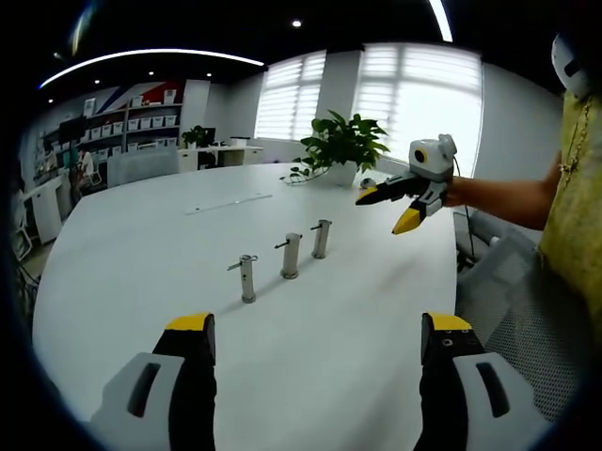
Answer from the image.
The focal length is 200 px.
> What's the depth of the surface at (358, 84) in this frame?
A: 1.2 m
B: 2.2 m
B
> What's the depth of the surface at (289, 314) in this frame?
A: 0.1 m
B: 0.2 m
B
> What's the depth of the surface at (412, 73) in this frame?
A: 1.7 m
B: 3.2 m
A
